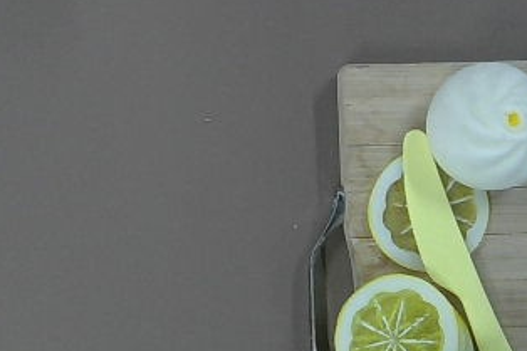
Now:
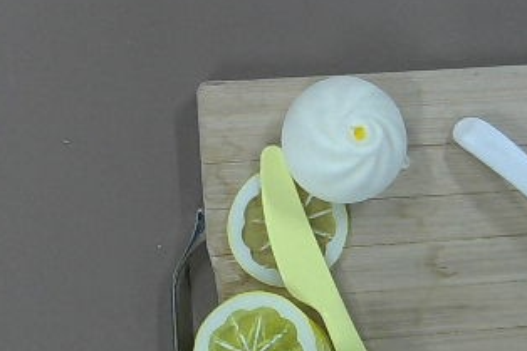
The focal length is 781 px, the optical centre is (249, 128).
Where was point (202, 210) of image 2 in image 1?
[342, 192]
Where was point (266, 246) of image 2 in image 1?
[407, 229]
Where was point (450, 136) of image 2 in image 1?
out of view
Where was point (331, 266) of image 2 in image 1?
[472, 252]
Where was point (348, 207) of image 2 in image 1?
[489, 194]
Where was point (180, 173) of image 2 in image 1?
[318, 155]
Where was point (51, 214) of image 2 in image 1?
[192, 190]
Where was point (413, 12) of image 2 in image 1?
out of view
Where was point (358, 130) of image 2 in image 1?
[512, 116]
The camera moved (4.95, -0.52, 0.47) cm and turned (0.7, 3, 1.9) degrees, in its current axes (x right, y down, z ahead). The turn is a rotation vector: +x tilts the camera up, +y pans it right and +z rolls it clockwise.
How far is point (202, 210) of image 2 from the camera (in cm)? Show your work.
Match in image 1: (342, 192)
Lens distortion: small
Without the rotation = (342, 192) rotated by (-0.7, -3, -1.9) degrees = (303, 199)
Shift in x = 303 - 202 = 101 px
Pixels from centre = 303 - 249 = 54 px
Depth = (focal length * move right - pixels from centre * move ahead) / shift = (781 * 4.95 - 54 * 0.47) / 101 = (3865.95 - 25.38) / 101 = 3840.57 / 101 = 38.0 cm
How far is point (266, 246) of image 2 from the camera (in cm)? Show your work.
Match in image 1: (407, 229)
Lens distortion: small
Without the rotation = (407, 229) rotated by (-0.7, -3, -1.9) degrees = (368, 233)
Shift in x = 368 - 266 = 102 px
Pixels from centre = 368 - 249 = 119 px
Depth = (focal length * move right - pixels from centre * move ahead) / shift = (781 * 4.95 - 119 * 0.47) / 102 = (3865.95 - 55.93) / 102 = 3810.02 / 102 = 37.4 cm
